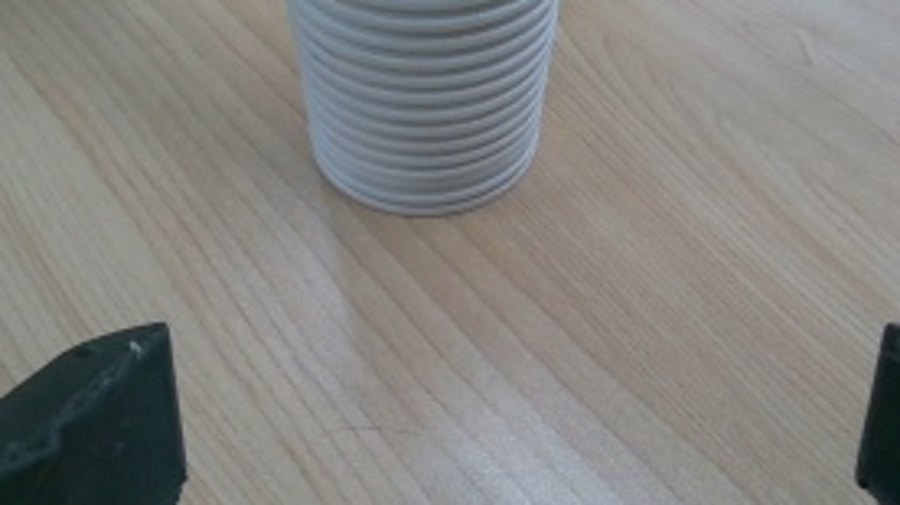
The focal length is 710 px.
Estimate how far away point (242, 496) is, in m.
0.164
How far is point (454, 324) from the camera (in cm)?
19.2
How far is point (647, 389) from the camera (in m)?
0.182
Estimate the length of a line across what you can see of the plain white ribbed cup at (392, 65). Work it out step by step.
True size ≈ 6.5 cm
Opposite edges: (301, 65), (546, 65)
Size in pixels = 546 − 301 = 245 px
